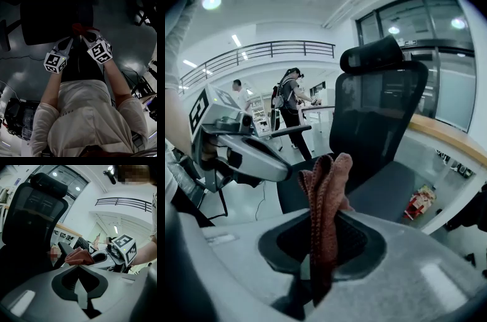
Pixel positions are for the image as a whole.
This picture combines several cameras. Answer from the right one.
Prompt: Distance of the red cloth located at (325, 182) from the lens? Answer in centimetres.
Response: 9.1 cm

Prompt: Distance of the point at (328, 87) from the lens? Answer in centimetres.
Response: 415.1 cm

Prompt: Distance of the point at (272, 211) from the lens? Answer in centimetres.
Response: 81.5 cm

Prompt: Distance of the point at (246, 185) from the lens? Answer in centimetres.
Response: 109.5 cm

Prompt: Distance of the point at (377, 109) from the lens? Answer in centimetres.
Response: 36.3 cm

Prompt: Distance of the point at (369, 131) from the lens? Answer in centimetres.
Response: 41.6 cm

